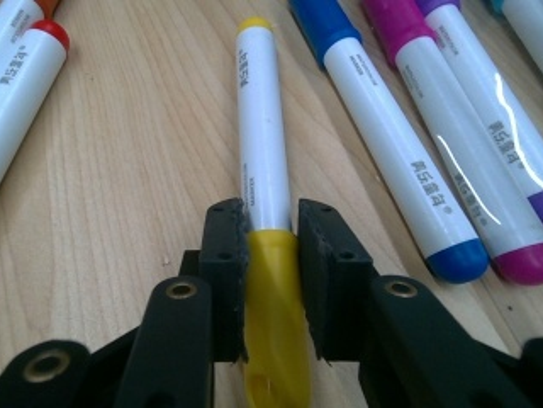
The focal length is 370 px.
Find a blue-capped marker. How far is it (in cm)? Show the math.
Location: (455, 255)
Opposite edges: (368, 147), (410, 125)
Apparent size = √((410 - 368)² + (147 - 125)²) = 47 px
Actual size ≈ 1.4 cm
Distance from the camera = focal length × actual size / apparent size = 370 × 1.4 / 47 = 11.0 cm
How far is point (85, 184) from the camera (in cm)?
12.2
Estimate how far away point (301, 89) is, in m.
0.142
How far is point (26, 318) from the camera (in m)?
0.104
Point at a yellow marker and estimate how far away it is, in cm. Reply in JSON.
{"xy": [275, 327], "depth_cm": 8.2}
